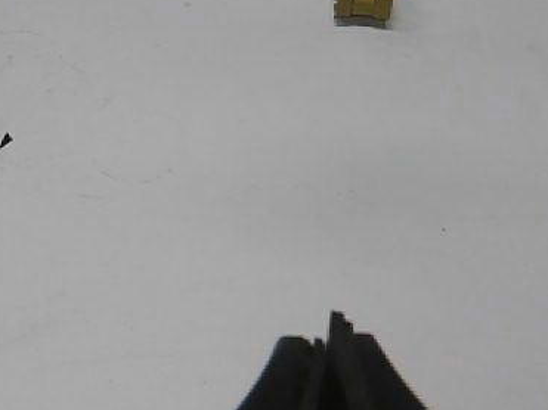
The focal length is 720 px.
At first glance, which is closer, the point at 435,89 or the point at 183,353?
the point at 183,353

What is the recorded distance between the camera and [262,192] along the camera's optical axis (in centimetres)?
37.6

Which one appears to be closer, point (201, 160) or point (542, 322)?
point (542, 322)

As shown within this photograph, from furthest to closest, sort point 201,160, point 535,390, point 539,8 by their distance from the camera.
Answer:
1. point 539,8
2. point 201,160
3. point 535,390

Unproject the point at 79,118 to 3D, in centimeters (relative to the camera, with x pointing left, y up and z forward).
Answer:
(10.4, 4.6, 39.8)

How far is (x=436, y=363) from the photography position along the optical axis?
326 mm

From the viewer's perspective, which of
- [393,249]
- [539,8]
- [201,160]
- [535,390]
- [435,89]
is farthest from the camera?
[539,8]

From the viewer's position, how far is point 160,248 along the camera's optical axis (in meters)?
0.355

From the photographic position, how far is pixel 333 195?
1.233 ft

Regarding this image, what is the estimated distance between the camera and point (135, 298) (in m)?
0.340

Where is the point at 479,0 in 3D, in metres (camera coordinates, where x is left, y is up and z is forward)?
(-0.133, 0.132, 0.464)

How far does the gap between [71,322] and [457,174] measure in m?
0.208

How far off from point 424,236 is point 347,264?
44mm

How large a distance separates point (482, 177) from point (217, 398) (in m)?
0.183

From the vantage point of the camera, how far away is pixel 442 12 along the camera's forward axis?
45.7cm

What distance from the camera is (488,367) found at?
1.066ft

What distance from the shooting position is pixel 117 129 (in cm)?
39.5

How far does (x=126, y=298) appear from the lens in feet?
1.114

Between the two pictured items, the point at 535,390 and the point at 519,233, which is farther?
the point at 519,233

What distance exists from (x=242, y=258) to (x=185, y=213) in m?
0.039

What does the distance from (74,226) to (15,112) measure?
0.265 feet

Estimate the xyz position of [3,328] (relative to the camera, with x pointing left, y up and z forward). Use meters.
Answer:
(0.119, -0.055, 0.330)

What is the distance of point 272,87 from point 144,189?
0.097 meters
